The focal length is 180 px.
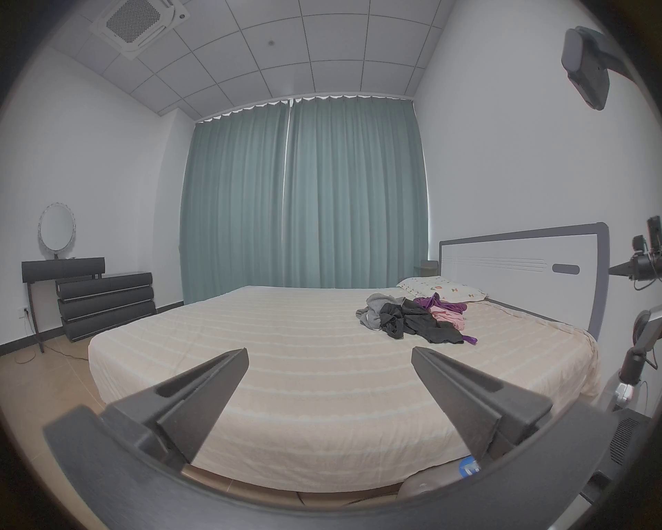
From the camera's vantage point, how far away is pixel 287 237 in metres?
2.010

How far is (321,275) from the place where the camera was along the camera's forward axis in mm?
2021

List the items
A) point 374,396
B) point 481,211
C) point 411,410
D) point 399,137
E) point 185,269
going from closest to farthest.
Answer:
point 411,410, point 374,396, point 481,211, point 399,137, point 185,269

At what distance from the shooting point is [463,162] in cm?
115.7

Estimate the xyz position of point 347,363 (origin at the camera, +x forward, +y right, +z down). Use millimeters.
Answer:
(482, 48, 287)

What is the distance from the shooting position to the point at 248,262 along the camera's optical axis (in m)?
2.058

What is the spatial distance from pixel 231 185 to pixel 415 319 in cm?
244.3

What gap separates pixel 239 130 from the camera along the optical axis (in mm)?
1961

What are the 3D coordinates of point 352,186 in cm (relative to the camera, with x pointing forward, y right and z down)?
(193.9, 25.6, -89.4)

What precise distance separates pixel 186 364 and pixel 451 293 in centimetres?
136.7

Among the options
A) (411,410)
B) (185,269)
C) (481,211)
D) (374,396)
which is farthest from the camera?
(185,269)

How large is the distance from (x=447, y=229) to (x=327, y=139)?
1711 mm

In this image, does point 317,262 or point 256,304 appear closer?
point 256,304

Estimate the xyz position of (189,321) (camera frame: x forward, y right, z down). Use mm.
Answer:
(702, -681, 271)

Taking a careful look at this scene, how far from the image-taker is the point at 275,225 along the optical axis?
2009 millimetres

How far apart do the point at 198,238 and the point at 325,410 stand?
2.608 m

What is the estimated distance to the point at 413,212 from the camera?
1.933 metres

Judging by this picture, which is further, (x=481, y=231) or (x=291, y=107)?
(x=291, y=107)

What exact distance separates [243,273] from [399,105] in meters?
3.042

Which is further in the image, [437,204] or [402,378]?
[437,204]

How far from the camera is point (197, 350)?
0.476 m

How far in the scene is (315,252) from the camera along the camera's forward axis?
200.7 cm

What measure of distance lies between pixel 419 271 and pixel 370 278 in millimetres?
589
